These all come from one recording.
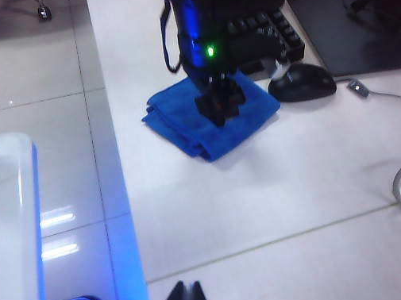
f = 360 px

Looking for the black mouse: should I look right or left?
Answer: right
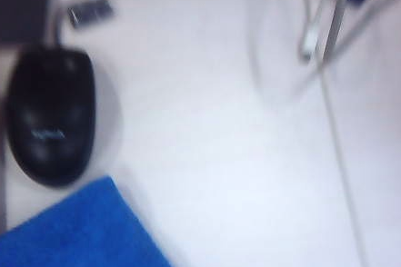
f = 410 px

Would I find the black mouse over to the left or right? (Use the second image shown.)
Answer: left
